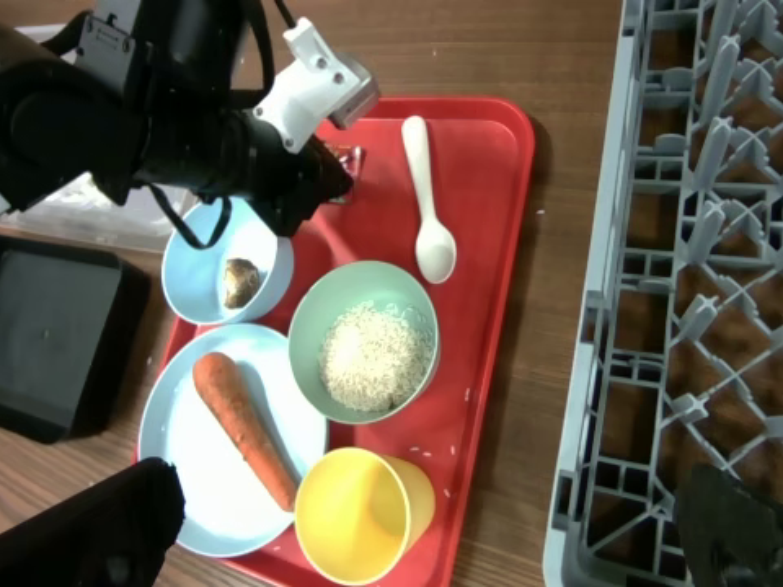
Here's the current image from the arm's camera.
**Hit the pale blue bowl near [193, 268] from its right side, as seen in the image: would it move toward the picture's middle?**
No

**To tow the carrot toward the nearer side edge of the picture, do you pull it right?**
No

